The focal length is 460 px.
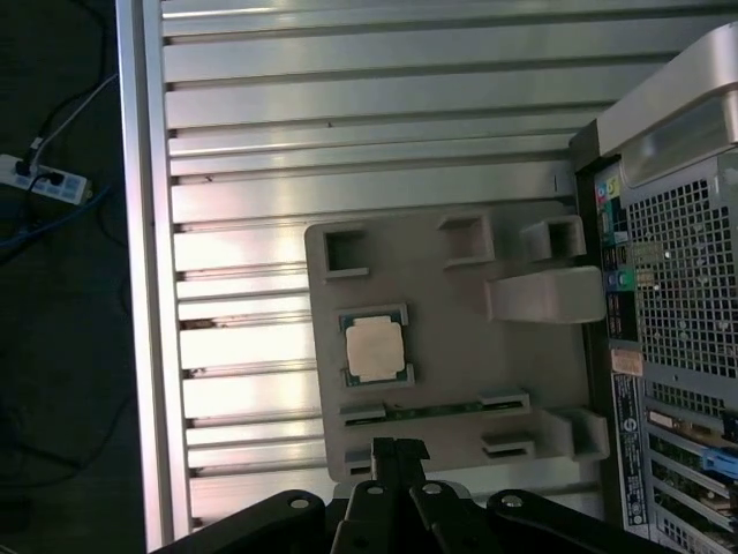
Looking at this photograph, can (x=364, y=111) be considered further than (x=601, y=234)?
Yes

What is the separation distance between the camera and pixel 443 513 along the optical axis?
101 millimetres

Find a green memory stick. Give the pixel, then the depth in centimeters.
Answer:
[432, 411], 35.9 centimeters

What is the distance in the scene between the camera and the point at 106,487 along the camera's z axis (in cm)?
114.0

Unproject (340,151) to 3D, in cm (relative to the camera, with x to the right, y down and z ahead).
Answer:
(-2.2, -10.9, 37.8)

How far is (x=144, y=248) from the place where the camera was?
368 mm

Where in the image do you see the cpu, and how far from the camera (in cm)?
(375, 350), 35.0 cm

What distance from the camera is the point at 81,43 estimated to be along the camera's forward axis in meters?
1.193

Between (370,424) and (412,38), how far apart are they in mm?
317

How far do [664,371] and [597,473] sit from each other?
126 millimetres

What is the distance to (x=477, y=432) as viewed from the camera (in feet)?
1.195

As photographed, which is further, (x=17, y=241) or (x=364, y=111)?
(x=17, y=241)

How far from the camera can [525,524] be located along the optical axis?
0.101 meters

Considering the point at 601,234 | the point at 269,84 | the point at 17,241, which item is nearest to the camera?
the point at 601,234

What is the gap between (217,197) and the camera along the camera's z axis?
1.226ft

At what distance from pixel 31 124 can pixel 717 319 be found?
1480 mm

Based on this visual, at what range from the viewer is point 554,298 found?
9.19 inches

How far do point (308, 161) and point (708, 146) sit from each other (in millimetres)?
269

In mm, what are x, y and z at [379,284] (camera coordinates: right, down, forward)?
(10, 1, 367)
